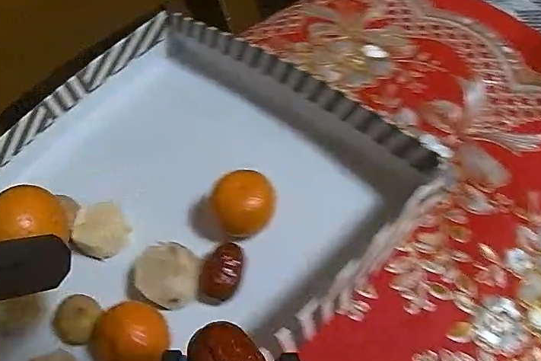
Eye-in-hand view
> hey, quick one: which side does the pale peeled fruit at (166,270) need to scoot toward to be centred horizontally in the picture?
right
> Tell me whether the pale peeled fruit at (166,270) needs to go down or up in the image to reach the white tray at (204,105).
up
> In image coordinates, must the orange at (242,198) move up or down to reach the pale peeled fruit at (166,270)?
down
> Is the orange at (242,198) too wide to fit between gripper fingers opened all the way to 10 mm?
Yes
